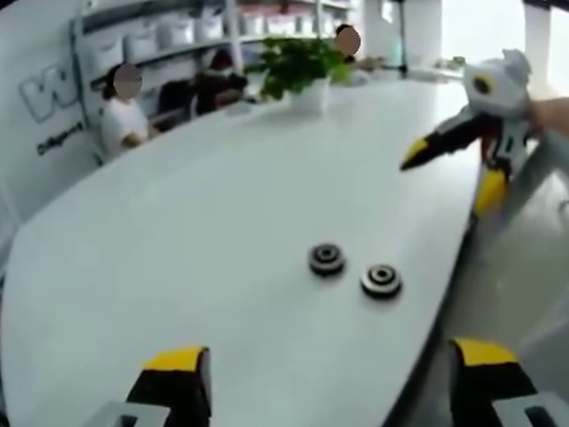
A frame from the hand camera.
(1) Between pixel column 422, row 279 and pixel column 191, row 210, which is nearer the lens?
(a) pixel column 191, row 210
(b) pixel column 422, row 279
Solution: b
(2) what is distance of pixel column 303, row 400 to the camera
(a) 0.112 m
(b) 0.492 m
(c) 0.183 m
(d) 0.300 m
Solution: c
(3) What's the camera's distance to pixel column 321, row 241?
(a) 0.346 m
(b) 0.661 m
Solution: a
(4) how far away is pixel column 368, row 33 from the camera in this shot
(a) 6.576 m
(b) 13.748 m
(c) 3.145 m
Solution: c
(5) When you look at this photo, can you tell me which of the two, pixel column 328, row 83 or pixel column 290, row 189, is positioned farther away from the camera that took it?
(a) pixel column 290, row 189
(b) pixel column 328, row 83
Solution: b
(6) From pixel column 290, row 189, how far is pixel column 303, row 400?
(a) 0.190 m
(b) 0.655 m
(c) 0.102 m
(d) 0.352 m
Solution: d
